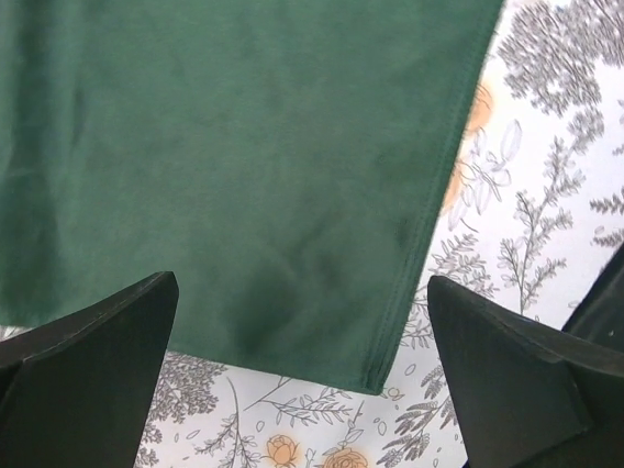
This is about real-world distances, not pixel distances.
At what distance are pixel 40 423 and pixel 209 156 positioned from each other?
0.523ft

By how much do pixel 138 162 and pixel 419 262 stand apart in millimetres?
154

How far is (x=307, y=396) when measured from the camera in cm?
24.4

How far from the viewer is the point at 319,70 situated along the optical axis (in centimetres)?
20.9

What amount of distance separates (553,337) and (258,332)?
167 millimetres

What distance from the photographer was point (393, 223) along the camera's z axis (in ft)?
0.739

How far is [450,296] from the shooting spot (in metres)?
0.128

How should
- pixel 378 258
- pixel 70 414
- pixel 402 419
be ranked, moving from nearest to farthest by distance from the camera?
1. pixel 70 414
2. pixel 378 258
3. pixel 402 419

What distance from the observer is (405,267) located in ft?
0.755

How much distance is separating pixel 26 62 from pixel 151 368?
0.560 feet

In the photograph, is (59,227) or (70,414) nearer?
(70,414)

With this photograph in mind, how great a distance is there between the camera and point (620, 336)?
0.245 meters

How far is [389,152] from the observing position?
21.8 cm

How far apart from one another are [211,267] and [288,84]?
0.101m

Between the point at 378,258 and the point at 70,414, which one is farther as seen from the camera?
the point at 378,258

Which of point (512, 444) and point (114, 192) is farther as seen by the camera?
point (114, 192)

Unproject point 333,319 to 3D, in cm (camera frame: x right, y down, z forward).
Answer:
(1.2, 4.6, 23.4)

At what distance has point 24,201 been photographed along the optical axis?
0.708ft

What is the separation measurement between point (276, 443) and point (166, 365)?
7.8cm

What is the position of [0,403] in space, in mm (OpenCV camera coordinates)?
(-47, 26, 64)

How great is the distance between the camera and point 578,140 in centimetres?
22.2

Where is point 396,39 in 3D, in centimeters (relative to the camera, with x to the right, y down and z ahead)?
(4.1, -9.4, 20.8)

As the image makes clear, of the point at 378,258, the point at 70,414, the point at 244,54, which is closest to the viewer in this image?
the point at 70,414
